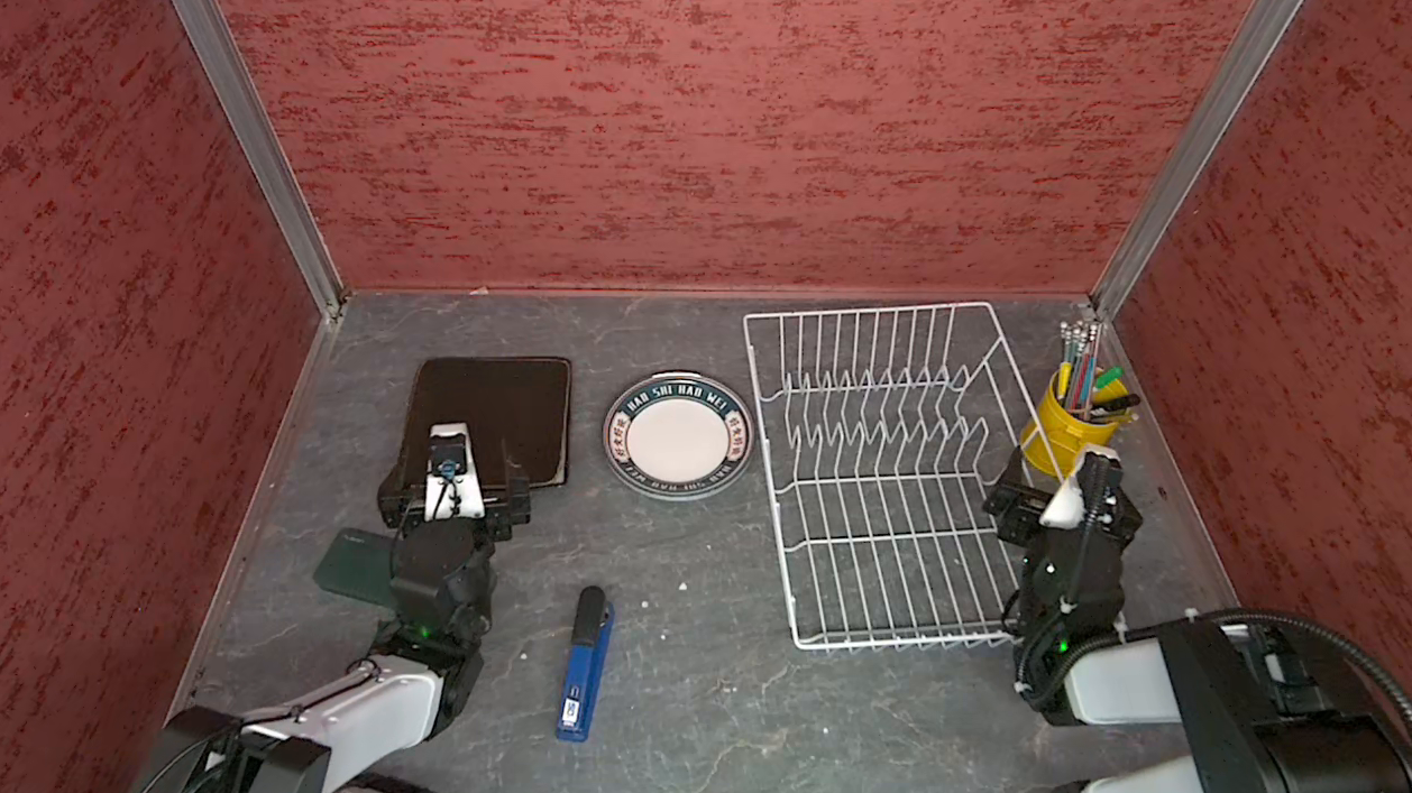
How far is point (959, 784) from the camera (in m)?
0.813
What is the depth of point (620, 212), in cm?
116.3
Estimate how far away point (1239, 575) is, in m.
0.998
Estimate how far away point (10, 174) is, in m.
0.678
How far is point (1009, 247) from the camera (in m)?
1.220
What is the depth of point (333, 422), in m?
1.095
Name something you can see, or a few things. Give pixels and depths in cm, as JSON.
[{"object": "white wire dish rack", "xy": [891, 471], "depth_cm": 102.0}, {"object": "blue black stapler", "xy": [594, 616], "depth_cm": 87.1}, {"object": "green sponge", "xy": [388, 570], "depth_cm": 63.5}, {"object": "pens in cup", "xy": [1090, 390], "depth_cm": 100.5}]
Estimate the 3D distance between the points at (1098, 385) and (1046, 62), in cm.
40.1
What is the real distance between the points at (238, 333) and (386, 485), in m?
0.414
